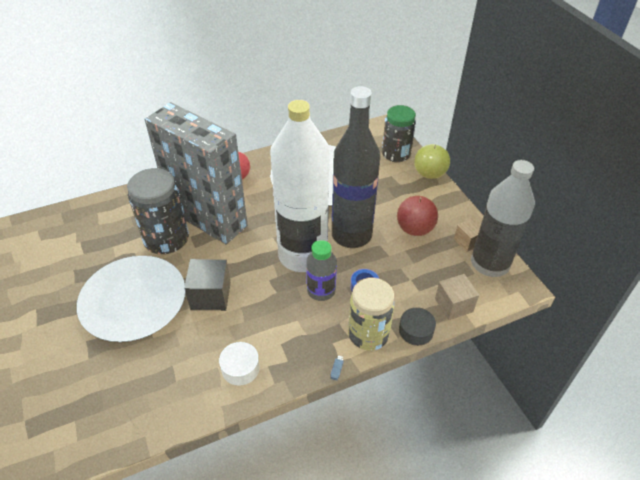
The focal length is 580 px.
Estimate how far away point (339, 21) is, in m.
2.965
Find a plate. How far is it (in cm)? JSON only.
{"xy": [130, 298], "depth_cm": 96.3}
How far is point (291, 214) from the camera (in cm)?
90.5
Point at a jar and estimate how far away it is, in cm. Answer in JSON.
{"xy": [371, 314], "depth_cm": 82.9}
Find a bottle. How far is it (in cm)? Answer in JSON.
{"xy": [321, 271], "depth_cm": 90.9}
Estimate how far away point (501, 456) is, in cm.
146.2
